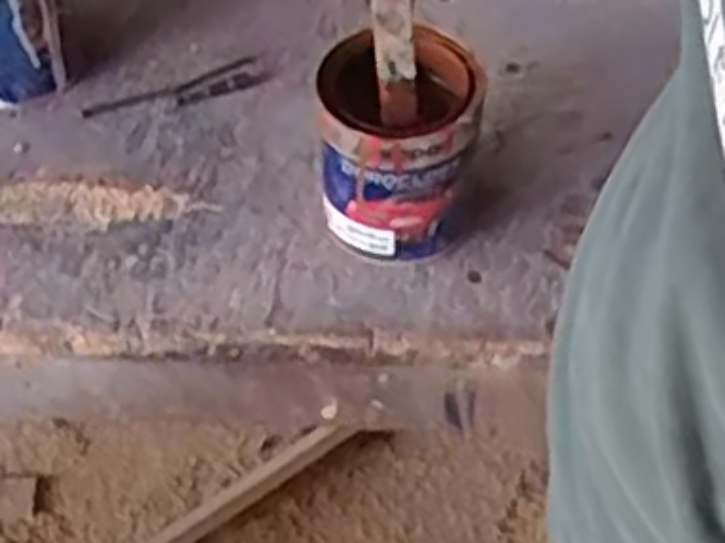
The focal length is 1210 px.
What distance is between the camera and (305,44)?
3.376 feet

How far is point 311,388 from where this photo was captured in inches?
34.47

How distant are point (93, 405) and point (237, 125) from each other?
0.25m

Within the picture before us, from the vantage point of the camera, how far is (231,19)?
1.04 m

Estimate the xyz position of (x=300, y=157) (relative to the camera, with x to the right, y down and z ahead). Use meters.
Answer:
(-0.048, -0.086, 0.927)

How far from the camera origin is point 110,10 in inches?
41.29

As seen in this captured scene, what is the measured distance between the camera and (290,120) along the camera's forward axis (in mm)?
955

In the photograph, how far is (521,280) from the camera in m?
0.86

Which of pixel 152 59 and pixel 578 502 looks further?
pixel 152 59

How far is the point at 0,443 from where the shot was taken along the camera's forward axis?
65.17 inches

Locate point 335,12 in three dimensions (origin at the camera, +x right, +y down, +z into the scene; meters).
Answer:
(-0.023, -0.222, 1.054)

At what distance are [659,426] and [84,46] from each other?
2.498 feet

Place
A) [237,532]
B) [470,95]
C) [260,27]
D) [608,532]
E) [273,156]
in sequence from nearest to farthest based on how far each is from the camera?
[608,532], [470,95], [273,156], [260,27], [237,532]

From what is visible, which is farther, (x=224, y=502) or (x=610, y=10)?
(x=224, y=502)

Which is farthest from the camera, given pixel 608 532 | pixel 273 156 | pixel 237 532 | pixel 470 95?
pixel 237 532

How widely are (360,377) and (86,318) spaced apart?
0.655 feet

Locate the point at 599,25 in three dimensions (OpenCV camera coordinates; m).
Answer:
(0.195, -0.204, 1.042)

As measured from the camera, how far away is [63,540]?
1566mm

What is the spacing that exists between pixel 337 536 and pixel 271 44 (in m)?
0.78

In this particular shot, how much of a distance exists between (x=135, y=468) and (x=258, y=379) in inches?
33.17

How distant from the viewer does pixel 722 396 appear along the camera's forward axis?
32.2cm

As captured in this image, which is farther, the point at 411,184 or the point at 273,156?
the point at 273,156

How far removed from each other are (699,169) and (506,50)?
2.284ft
